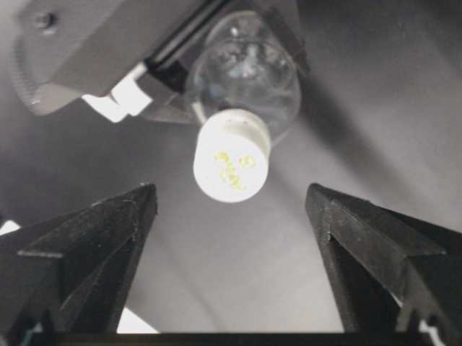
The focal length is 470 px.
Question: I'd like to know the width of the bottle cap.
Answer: 3.1 centimetres

